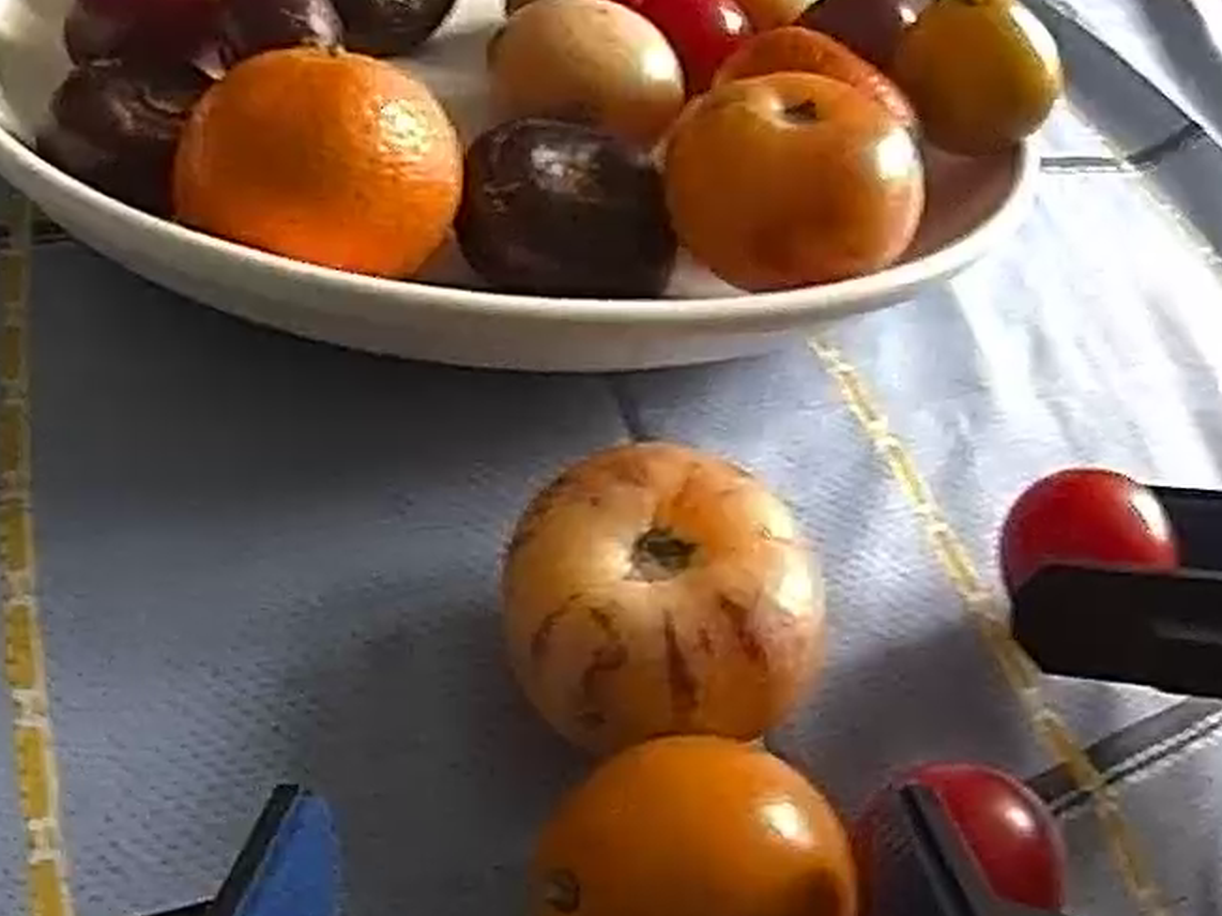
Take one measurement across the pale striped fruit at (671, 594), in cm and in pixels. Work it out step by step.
Actual span ≈ 4.3 cm
Opposite edges: (501, 614), (820, 577)
Span in pixels = sqrt((820 - 501)^2 + (614 - 577)^2) = 321 px
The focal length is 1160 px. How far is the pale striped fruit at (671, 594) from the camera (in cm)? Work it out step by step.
Depth = focal length * actual span / span in pixels = 1160 * 4.3 / 321 = 15.5 cm
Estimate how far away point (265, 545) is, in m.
0.175
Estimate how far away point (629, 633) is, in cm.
14.5
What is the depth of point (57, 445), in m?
0.177
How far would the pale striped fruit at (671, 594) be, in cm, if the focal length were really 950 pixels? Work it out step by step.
Depth = focal length * actual span / span in pixels = 950 * 4.3 / 321 = 12.7 cm
